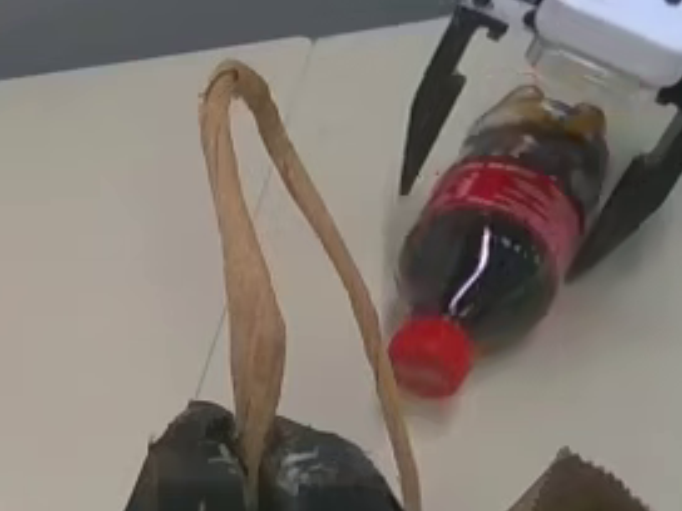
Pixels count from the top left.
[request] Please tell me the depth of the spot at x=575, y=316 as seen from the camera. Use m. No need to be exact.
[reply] 0.40
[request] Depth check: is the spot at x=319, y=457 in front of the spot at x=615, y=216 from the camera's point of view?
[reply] yes
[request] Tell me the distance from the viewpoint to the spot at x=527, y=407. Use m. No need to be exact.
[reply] 0.37
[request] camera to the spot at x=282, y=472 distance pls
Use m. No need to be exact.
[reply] 0.08
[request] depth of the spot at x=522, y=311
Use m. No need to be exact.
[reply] 0.37
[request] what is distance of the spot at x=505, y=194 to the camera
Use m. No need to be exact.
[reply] 0.37
